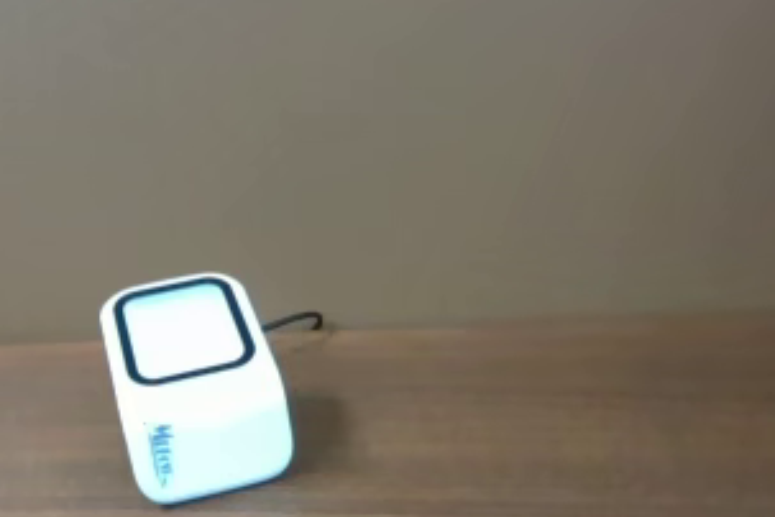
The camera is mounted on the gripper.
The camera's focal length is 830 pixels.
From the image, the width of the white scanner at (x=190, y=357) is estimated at 8.8 centimetres.
